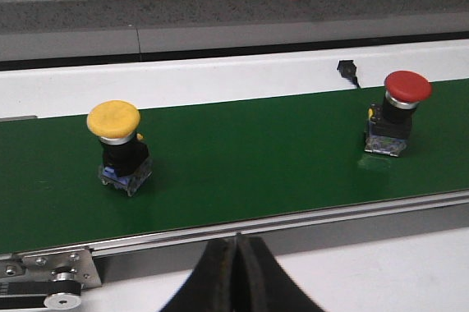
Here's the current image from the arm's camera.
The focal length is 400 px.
Input: Which side edge of the image is the yellow button @ (112,120) not nearer to than the red button @ (408,87), right or left?
[A] right
[B] left
Output: [A]
Input: One person says the red button @ (408,87) is left of the yellow button @ (112,120) in the camera view; another says right. Which word did the mistaken person use: right or left?
[A] right
[B] left
Output: [B]
